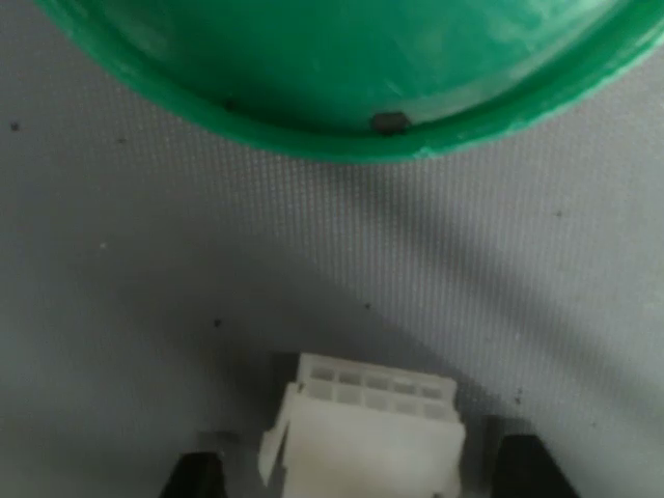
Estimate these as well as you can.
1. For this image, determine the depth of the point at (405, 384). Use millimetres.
Approximately 94 mm.
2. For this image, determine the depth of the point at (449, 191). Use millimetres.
Approximately 85 mm.
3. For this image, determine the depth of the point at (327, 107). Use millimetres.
Approximately 77 mm.
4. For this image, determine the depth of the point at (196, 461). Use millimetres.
Approximately 105 mm.
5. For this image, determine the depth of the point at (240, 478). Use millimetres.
Approximately 110 mm.
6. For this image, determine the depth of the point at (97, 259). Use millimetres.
Approximately 92 mm.
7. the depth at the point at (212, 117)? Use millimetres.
I'd say 76 mm.
